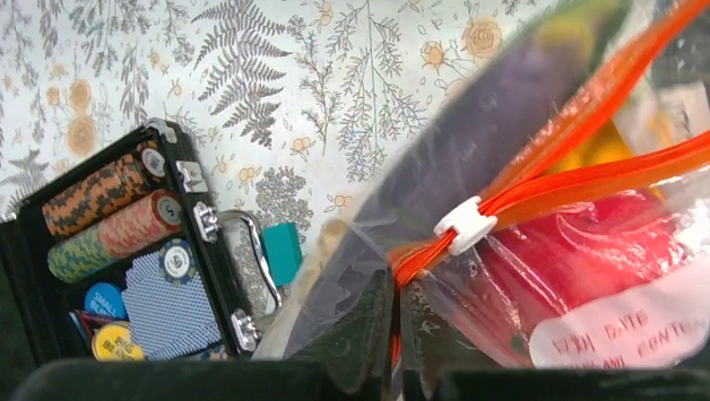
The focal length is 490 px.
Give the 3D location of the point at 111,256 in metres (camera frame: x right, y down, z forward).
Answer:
(-0.216, 0.051, 0.454)

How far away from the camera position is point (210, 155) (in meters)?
0.459

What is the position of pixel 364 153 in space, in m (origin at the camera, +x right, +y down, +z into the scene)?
(0.009, -0.038, 0.397)

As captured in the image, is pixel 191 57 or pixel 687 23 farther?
pixel 191 57

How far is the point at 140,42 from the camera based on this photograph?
49.3 cm

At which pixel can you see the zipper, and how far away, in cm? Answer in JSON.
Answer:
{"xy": [646, 171], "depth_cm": 12.5}

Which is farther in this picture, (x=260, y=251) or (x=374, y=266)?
(x=260, y=251)

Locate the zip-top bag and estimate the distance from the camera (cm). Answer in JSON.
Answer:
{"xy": [602, 250], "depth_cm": 12.6}

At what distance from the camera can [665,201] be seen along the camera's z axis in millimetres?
127

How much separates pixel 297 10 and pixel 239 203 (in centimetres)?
17.4

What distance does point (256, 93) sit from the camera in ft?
1.442

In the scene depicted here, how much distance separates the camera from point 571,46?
0.463ft

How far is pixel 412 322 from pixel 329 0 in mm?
367

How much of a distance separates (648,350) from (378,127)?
0.974 ft

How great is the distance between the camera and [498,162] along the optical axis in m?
0.136

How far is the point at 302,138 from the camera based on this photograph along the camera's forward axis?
1.379ft

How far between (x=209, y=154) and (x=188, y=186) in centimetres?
4.8

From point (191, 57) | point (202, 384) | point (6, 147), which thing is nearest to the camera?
point (202, 384)

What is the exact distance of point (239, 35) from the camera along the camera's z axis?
1.467 ft
